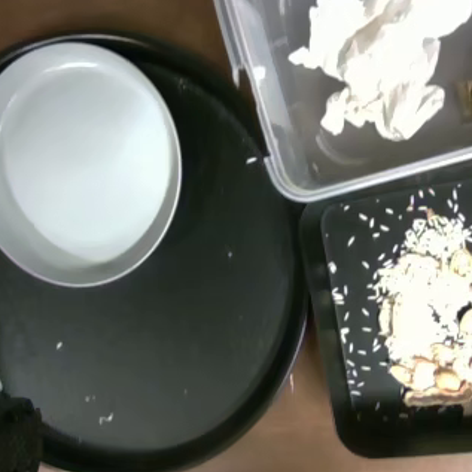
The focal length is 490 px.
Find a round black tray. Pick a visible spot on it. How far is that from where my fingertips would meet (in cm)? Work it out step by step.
Where the fingertips would meet: pixel (267, 426), depth ≈ 9.5 cm
Round black tray: pixel (148, 359), depth ≈ 40.4 cm
Forward = object depth − fingertip depth = 40.4 − 9.5 = 30.9 cm
Right of the fingertips ≈ -10.0 cm
Down from the fingertips ≈ 5.8 cm
Total distance = √(forward² + right² + down²) = √(30.9² + (-10.0)² + 5.8²) = 33.0 cm
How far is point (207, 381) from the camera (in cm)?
39.5
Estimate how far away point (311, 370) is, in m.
0.377
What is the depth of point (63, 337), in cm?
41.9
